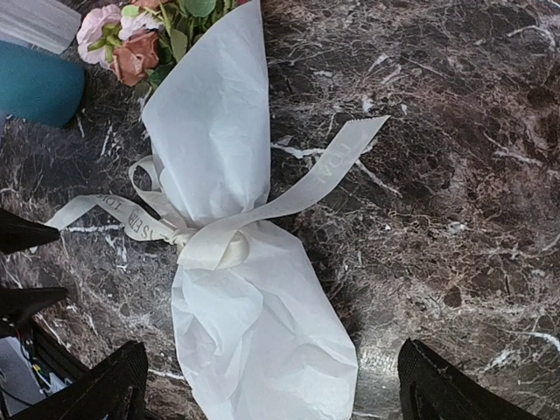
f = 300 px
1. If the pink bloom @ (90, 32) drifted to the left in the image and the ribbon strip @ (216, 247) didn't move, would the two get closer horizontally?
no
2. If pixels are streamed from the bottom row upward, does the ribbon strip @ (216, 247) arrive before the pink bloom @ (90, 32)?
yes
3. If the ribbon strip @ (216, 247) were shoved sideways into the pink bloom @ (90, 32), which side of the ribbon strip @ (216, 247) would take the hit, right or left, as the camera sees it?
left
